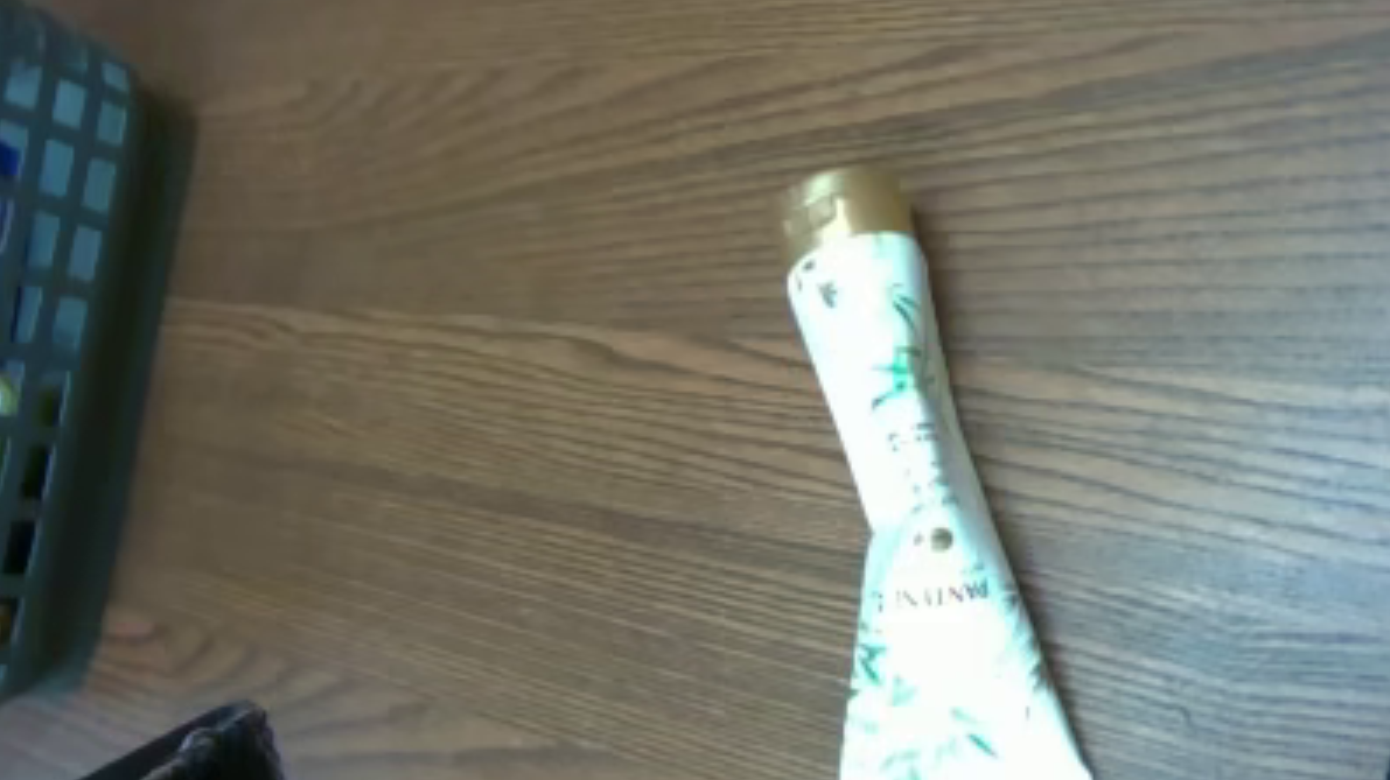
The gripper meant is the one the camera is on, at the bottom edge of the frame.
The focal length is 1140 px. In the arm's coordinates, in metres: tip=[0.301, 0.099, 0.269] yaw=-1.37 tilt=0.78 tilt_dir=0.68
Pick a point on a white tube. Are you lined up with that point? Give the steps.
White tube: at (957, 729)
Spot straight below the gripper: (1216, 674)
Gap right in the picture ~ -0.073 m
Gap up in the picture ~ -0.016 m
Picture right, in the arm's axes = (cos(yaw), sin(yaw)) = (cos(-1.37), sin(-1.37)) = (0.199, -0.980)
Picture up, in the arm's axes = (-sin(yaw), cos(yaw)) = (0.980, 0.199)
Move = gap right * picture right + gap up * picture up = -0.073 * (0.199, -0.980) + (-0.016) * (0.980, 0.199) = (-0.030, 0.068) m
Goal = tip + move = (0.301, 0.099) + (-0.030, 0.068) = (0.271, 0.167) m
Length of the move = sqrt((-0.030)**2 + 0.068**2) = 0.074 m
Lined up (within 0.02 m)? 0.074 >= 0.02, so no
